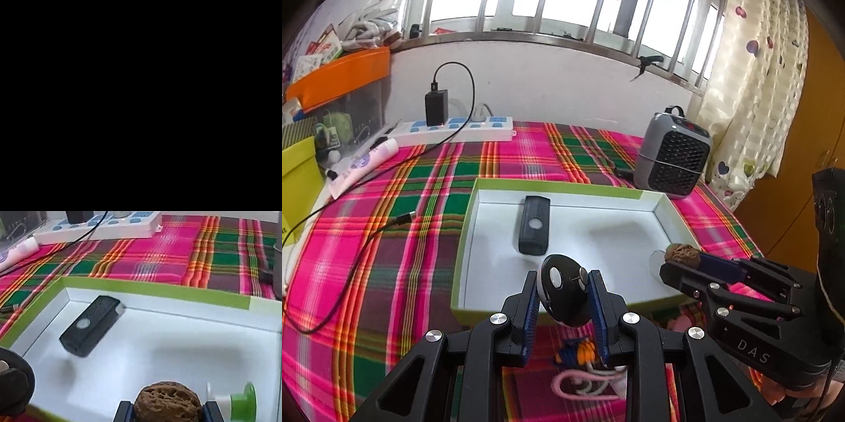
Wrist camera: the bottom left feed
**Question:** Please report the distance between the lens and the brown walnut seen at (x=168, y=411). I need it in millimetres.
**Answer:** 105 millimetres

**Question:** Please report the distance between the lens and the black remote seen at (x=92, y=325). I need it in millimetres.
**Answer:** 219 millimetres

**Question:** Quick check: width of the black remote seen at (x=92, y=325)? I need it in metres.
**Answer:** 0.030 metres

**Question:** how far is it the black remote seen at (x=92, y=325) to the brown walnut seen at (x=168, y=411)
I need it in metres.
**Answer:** 0.138 metres

